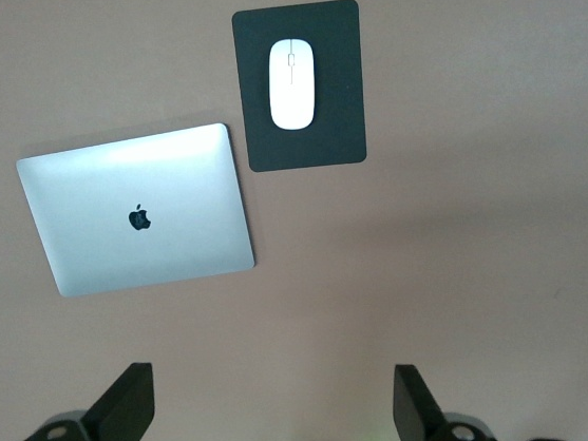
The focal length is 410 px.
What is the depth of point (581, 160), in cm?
56.9
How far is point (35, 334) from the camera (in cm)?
64.1
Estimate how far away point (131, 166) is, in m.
0.566
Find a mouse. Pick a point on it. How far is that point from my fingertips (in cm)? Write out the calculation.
Where the fingertips would meet: at (273, 385), depth ≈ 16.4 cm
Mouse: at (292, 83), depth ≈ 52.4 cm
Forward = object depth − fingertip depth = 52.4 − 16.4 = 36.0 cm
Right of the fingertips ≈ 0.3 cm
Down from the fingertips ≈ -25.2 cm
Distance = √(forward² + right² + down²) = √(36.0² + 0.3² + (-25.2)²) = 43.9 cm
